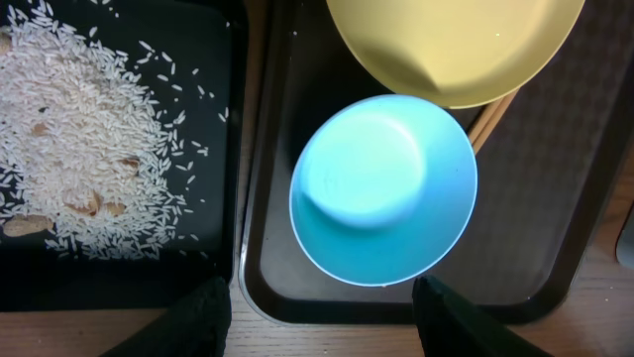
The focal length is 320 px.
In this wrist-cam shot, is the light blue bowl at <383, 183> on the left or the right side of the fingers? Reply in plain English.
Pretty sure it's right.

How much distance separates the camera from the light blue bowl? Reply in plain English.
Roughly 9.4 inches.

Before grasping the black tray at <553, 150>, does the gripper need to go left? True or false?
False.

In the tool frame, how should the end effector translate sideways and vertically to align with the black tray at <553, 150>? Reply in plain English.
Shift 7.7 inches right and 0.9 inches down.

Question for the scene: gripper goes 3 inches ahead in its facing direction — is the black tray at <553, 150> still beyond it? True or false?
True.

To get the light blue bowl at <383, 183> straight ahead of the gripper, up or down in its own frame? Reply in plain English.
Go down.

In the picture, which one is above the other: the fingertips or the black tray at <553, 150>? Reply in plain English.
The black tray at <553, 150> appears above the fingertips in the picture.

